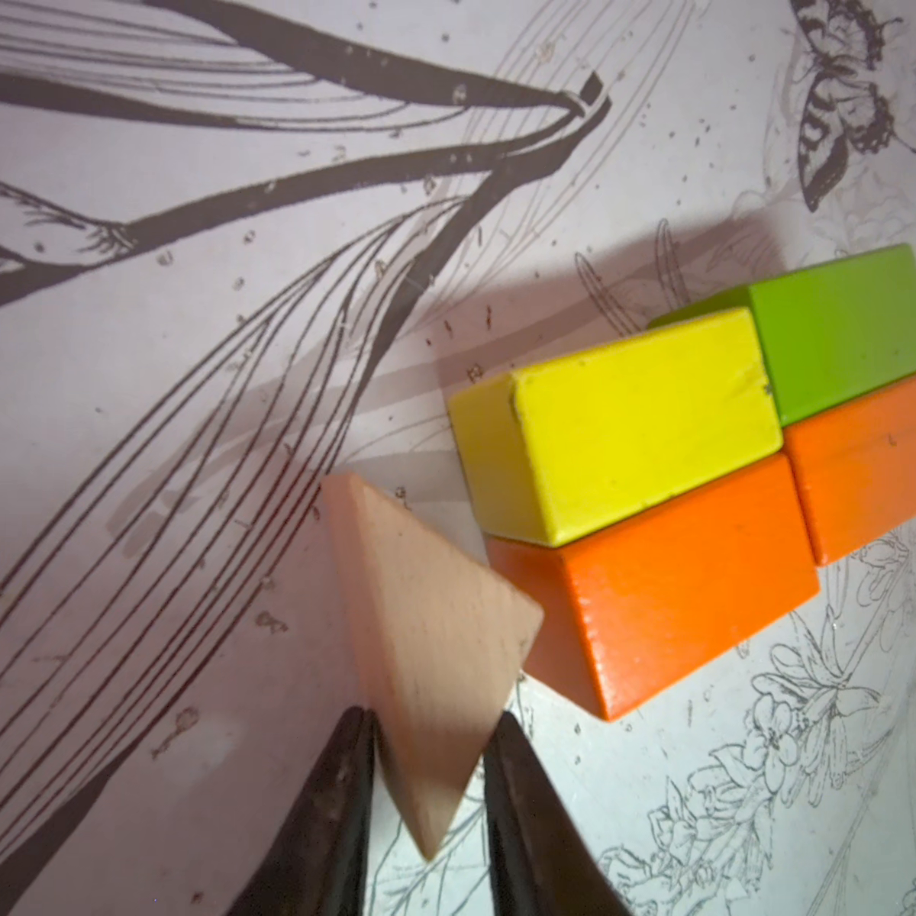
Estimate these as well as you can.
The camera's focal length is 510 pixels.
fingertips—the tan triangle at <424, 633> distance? 28 millimetres
